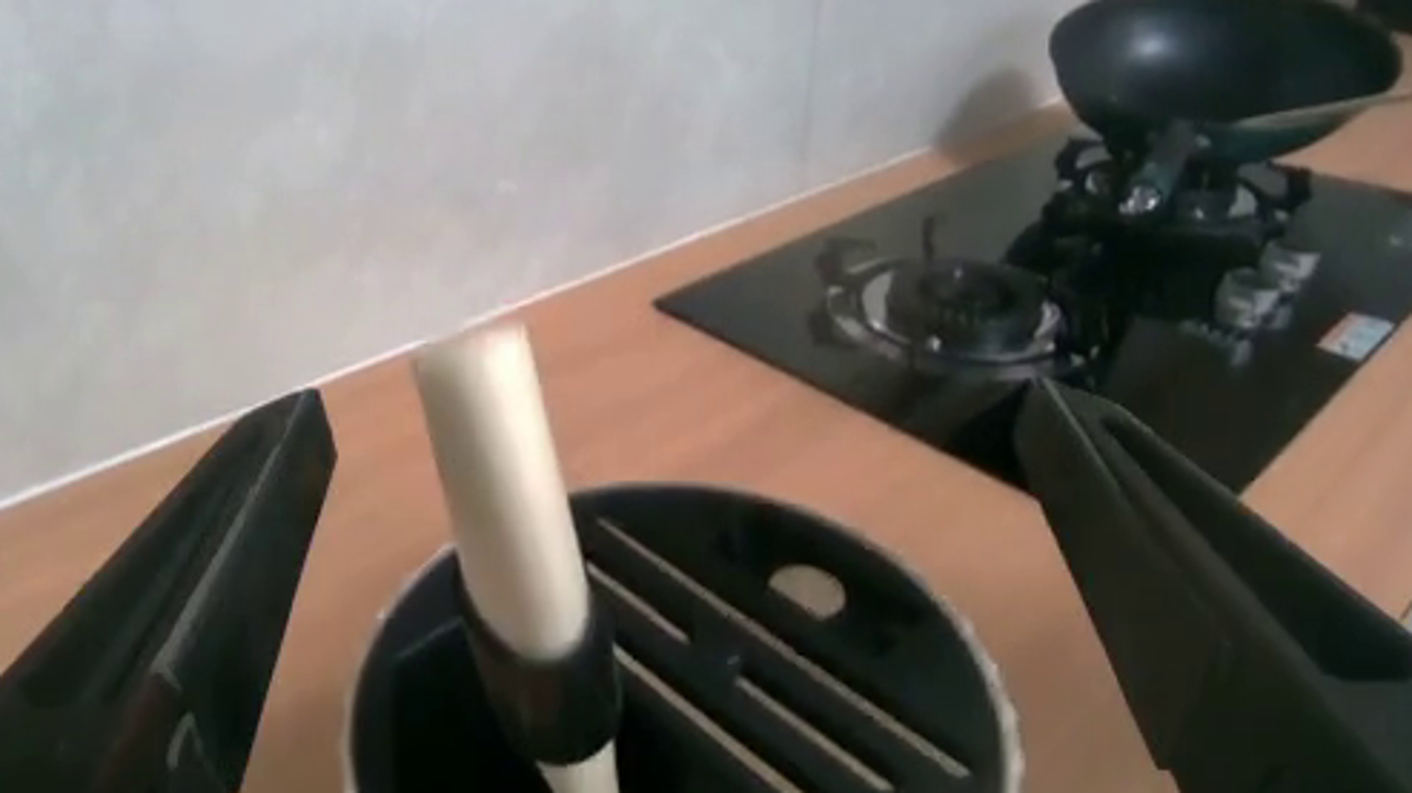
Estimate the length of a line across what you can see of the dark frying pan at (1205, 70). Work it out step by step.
True span ≈ 27.9 cm
Opposite edges: (1077, 115), (1361, 16)
Span in pixels = √((1361 − 1077)² + (115 − 16)²) = 301 px
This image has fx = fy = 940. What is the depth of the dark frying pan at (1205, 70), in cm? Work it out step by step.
Distance = focal length × true span / span in pixels = 940 × 27.9 / 301 = 87.1 cm
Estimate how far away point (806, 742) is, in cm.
18.6
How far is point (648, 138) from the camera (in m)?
0.821
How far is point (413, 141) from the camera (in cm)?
67.1
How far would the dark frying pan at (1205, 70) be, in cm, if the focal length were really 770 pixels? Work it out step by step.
Distance = focal length × true span / span in pixels = 770 × 27.9 / 301 = 71.4 cm
